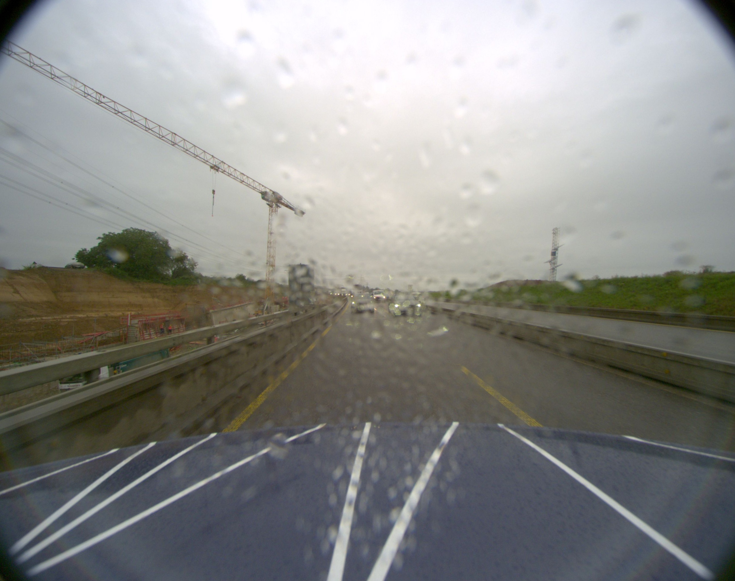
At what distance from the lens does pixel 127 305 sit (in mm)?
59970

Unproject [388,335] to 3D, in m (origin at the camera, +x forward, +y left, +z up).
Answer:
(9.76, -0.74, -1.60)

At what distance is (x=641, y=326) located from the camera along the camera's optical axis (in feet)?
35.0

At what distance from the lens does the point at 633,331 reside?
9.50 m

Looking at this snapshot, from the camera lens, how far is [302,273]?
12.6 meters

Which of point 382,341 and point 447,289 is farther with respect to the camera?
point 447,289

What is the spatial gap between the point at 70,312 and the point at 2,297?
27.3 feet

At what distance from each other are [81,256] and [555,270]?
4508 inches

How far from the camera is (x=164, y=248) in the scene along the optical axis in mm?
71128

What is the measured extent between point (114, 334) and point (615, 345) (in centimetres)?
6179

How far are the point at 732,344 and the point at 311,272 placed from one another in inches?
560

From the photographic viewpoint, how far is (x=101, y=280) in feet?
198

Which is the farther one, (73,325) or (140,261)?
(140,261)

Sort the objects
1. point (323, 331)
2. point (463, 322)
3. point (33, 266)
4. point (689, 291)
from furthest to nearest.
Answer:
point (33, 266)
point (689, 291)
point (463, 322)
point (323, 331)

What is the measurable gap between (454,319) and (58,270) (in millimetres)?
83590

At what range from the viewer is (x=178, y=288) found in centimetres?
7192

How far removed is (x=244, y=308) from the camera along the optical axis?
256 feet

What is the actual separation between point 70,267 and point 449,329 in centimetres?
9527

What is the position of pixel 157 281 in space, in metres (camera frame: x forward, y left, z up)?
(69.80, 57.15, 3.18)

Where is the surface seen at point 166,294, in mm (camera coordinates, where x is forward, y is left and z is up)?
(67724, 53259, -366)

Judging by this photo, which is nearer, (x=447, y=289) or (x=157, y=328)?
(x=157, y=328)

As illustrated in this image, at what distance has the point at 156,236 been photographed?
74.0 meters

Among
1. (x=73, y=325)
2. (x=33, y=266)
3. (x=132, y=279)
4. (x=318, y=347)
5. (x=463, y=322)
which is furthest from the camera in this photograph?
(x=132, y=279)
